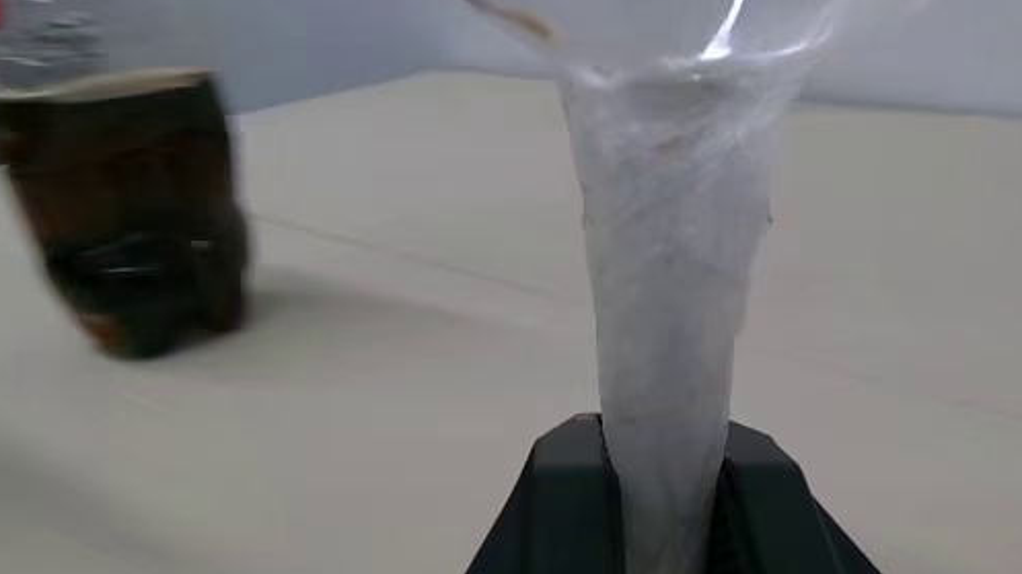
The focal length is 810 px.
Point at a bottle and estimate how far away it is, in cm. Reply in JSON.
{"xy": [97, 85], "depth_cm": 25.5}
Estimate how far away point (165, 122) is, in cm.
26.9
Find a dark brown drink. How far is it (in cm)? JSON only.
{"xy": [120, 165], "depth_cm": 26.4}
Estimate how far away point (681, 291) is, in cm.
6.8
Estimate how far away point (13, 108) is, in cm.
25.0
